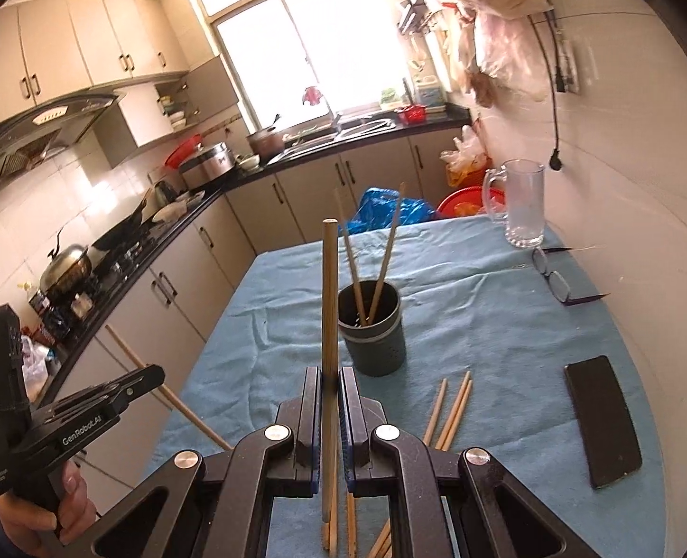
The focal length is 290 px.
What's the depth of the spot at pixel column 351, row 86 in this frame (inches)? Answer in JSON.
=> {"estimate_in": 65.5}
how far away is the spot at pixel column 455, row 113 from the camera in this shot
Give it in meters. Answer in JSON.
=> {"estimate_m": 1.316}
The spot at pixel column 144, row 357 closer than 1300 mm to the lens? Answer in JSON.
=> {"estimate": true}
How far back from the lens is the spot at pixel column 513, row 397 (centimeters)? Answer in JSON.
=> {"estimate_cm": 27.4}
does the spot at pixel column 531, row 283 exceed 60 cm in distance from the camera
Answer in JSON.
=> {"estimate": false}
